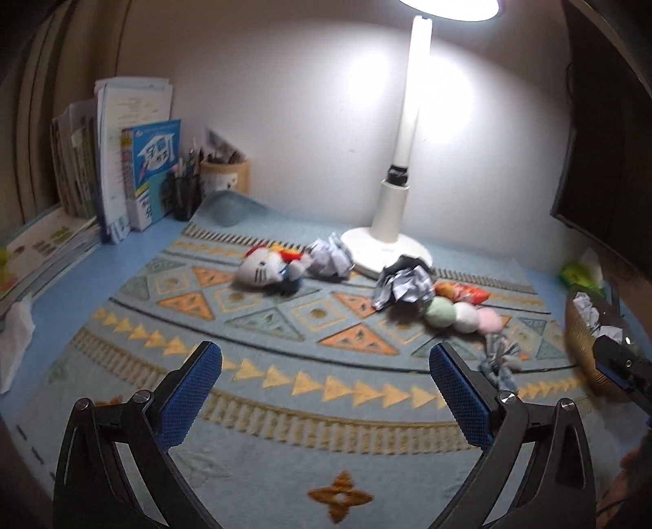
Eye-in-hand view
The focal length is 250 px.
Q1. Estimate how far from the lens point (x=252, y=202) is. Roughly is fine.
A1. 43 centimetres

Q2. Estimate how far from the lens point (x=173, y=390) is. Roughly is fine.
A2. 7 centimetres

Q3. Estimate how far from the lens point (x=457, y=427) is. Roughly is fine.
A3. 17 centimetres

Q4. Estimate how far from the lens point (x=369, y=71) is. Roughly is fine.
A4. 33 centimetres

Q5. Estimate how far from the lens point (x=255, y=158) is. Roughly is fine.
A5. 44 centimetres

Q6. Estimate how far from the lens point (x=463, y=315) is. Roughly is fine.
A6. 26 centimetres

